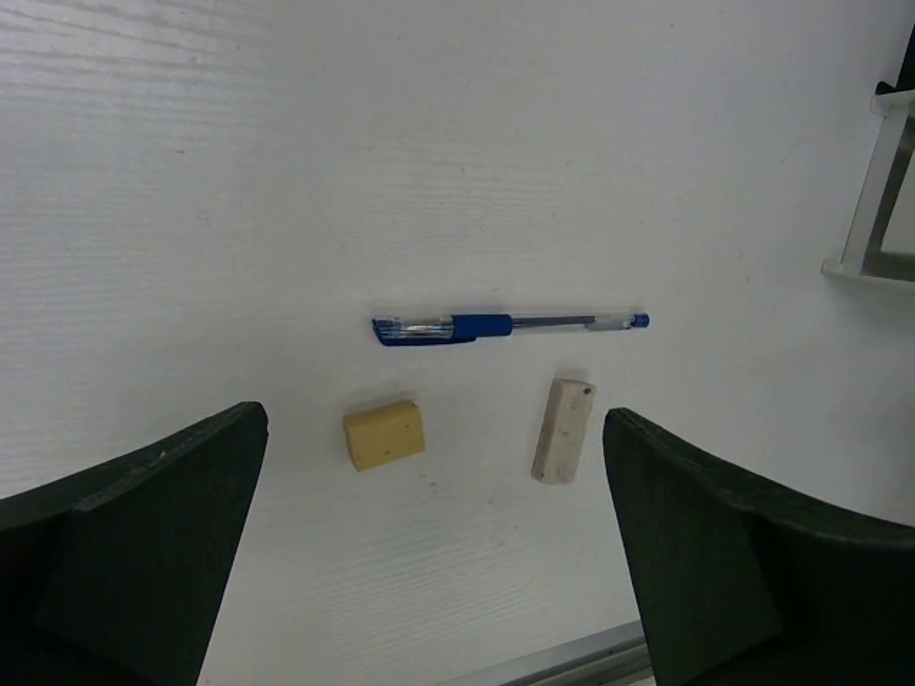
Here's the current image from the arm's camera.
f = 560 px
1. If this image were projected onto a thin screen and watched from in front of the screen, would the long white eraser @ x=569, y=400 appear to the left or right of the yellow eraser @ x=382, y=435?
Right
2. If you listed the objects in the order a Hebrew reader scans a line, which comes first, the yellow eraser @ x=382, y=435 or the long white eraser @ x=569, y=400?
The long white eraser
